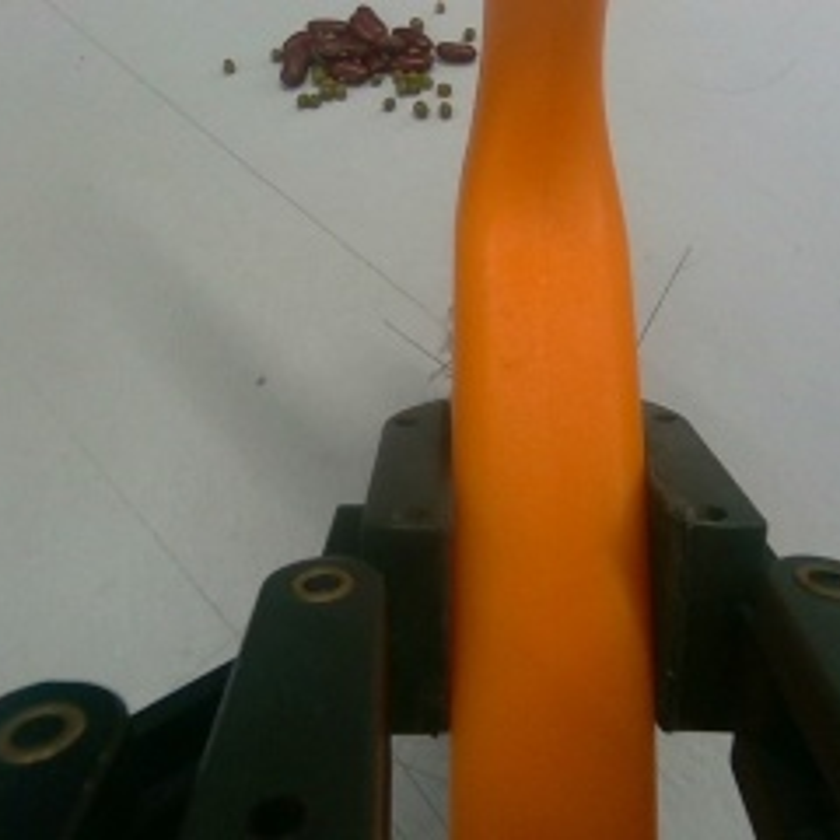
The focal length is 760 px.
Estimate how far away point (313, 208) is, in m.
0.23
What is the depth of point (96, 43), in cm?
27.7
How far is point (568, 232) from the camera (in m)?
0.09
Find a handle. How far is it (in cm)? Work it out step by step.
Location: (544, 351)
Endpoints: (453, 420), (642, 420)
Size in the image = 642 - 453 = 189 px
Actual size: about 2.2 cm
Depth = focal length * actual size / size in the image = 760 * 2.2 / 189 = 8.8 cm
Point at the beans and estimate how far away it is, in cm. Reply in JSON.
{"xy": [358, 54], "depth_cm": 26.5}
